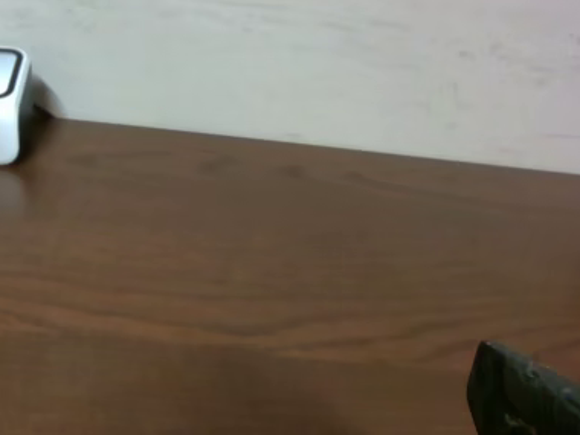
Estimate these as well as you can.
Prompt: how about point 287,148, is it farther than 99 cm from the camera
Response: No

Prompt: I'm trying to figure out how much farther back point 238,77 is than point 425,354. Any idea?
Response: Point 238,77 sits 22 cm further back.

Prompt: How far is point 542,287 from me, looking through this camera?
Response: 45 cm or so.

Prompt: Give me the depth of point 278,31.
Response: 55 cm, roughly.

Prompt: How much distance separates the camera from point 0,374?
Response: It's about 26 cm away.

